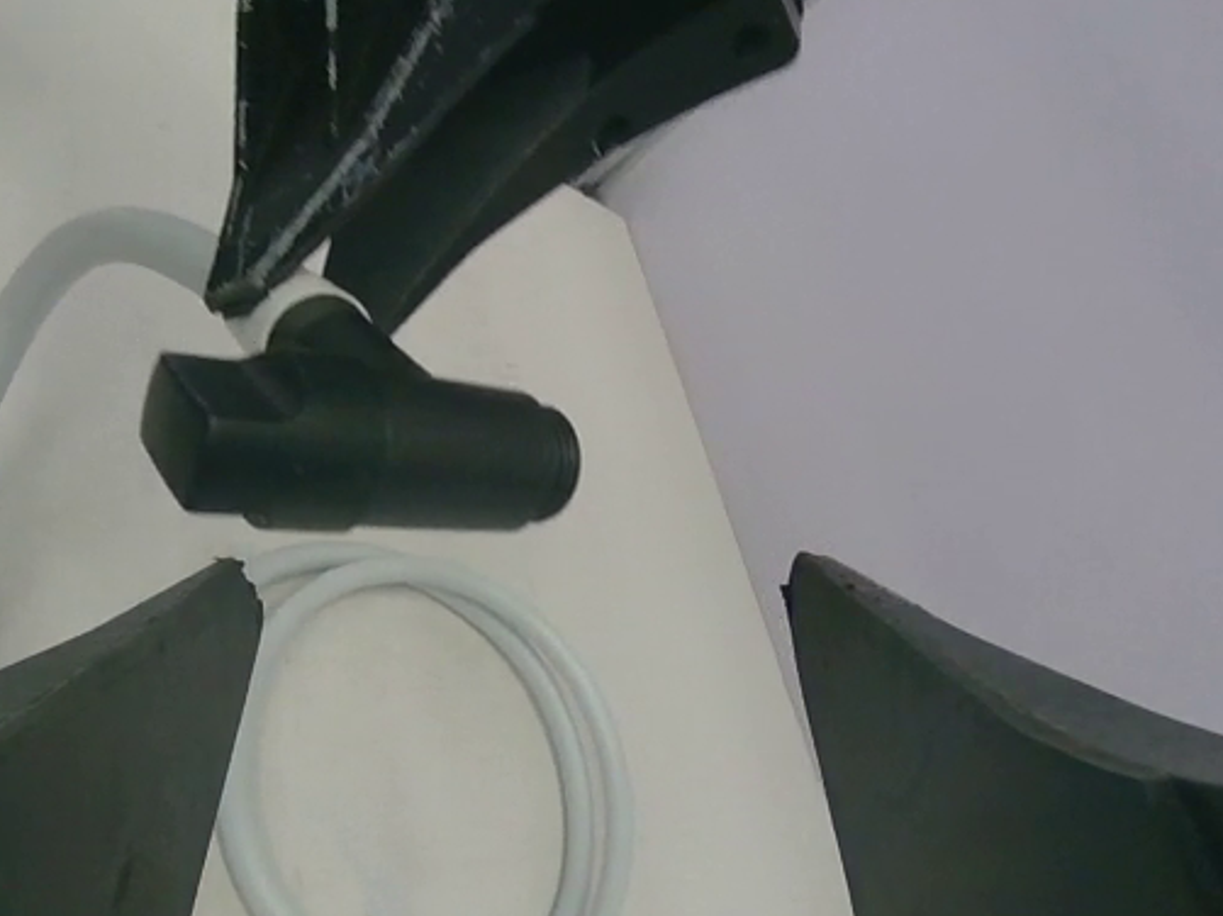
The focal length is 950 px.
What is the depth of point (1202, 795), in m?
0.061
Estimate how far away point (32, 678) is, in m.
0.096
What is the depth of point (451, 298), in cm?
66.5
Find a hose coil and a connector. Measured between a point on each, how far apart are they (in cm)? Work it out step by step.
Hose coil: at (566, 827), depth ≈ 49.3 cm
Connector: at (361, 442), depth ≈ 12.8 cm
Gap in the image plane ≈ 19.3 cm
Depth gap = 49.3 - 12.8 = 36.5 cm
Distance = √(gap in the image plane² + depth gap²) = √(19.3² + 36.5²) = 41.3 cm
